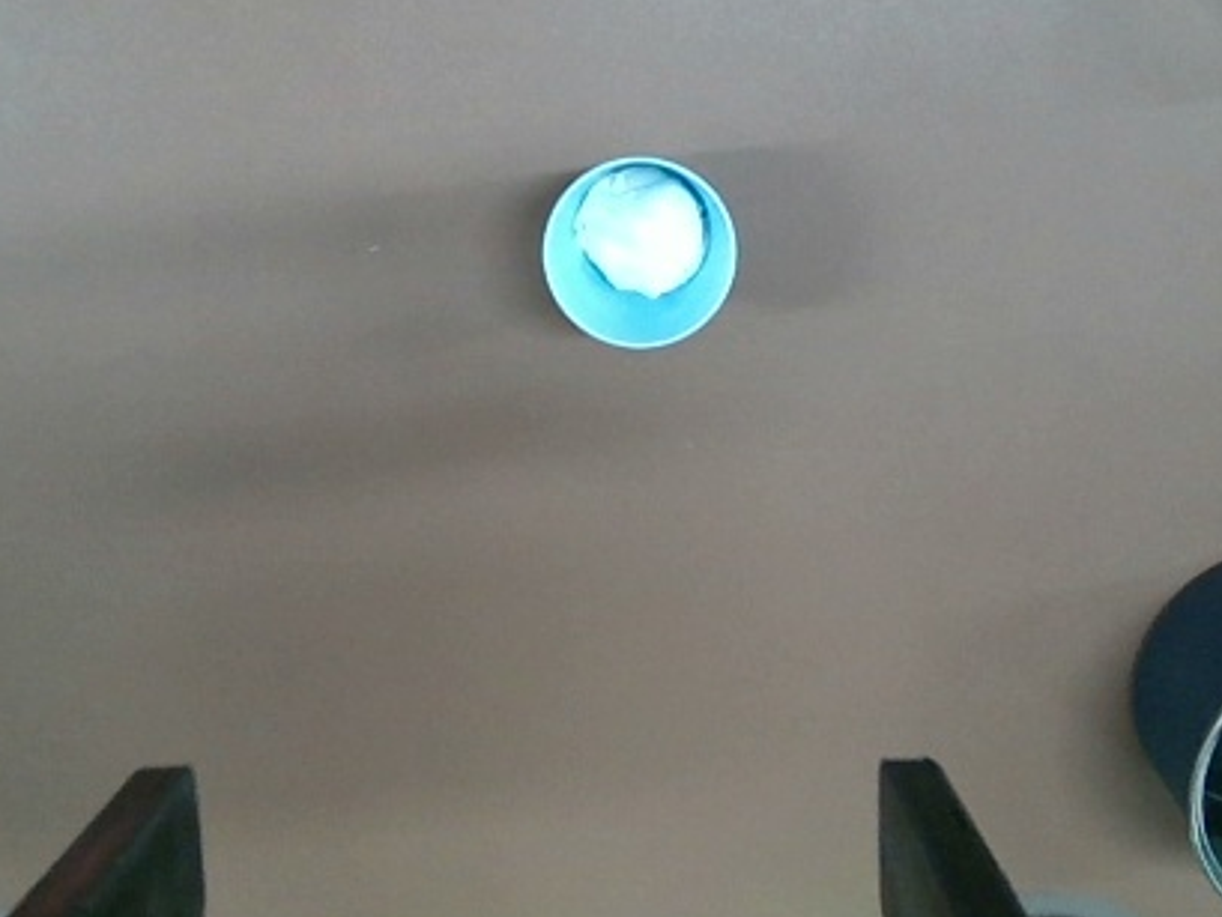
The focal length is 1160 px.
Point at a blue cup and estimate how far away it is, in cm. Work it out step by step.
Position in the image: (628, 321)
Opposite edges: (545, 253), (736, 253)
Apparent size = 736 - 545 = 191 px
Actual size ≈ 8.5 cm
Depth = focal length · actual size / apparent size = 1160 · 8.5 / 191 = 51.6 cm
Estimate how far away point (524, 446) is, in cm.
56.5
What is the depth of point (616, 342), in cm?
51.3
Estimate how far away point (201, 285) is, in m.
0.55
